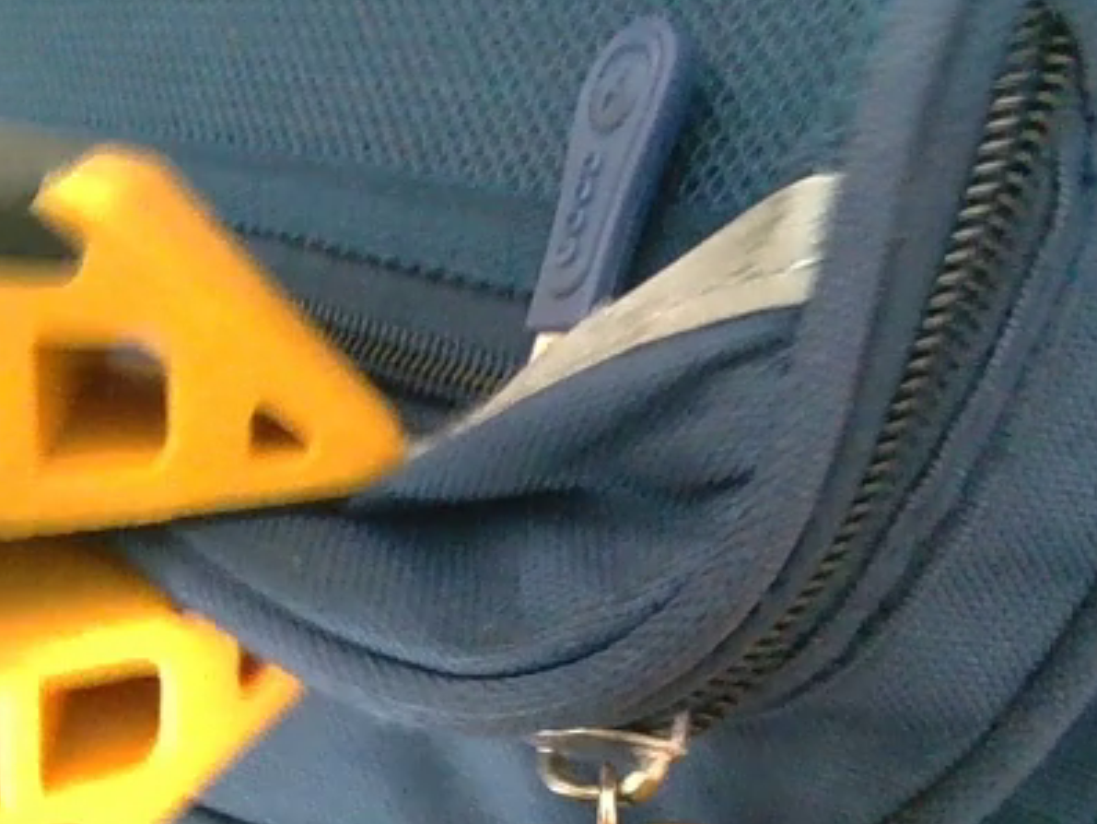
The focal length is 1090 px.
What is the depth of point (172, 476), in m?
0.086
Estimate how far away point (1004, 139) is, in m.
0.072
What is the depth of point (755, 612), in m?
0.082
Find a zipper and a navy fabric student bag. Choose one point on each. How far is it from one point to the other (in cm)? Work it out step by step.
Zipper: pixel (974, 291), depth ≈ 7.7 cm
Navy fabric student bag: pixel (1021, 463), depth ≈ 8.6 cm
Gap in the image plane ≈ 1.4 cm
Depth gap = 8.6 - 7.7 = 0.9 cm
Straight-line distance = sqrt(gap in the image plane^2 + depth gap^2) = sqrt(1.4^2 + 0.9^2) = 1.7 cm
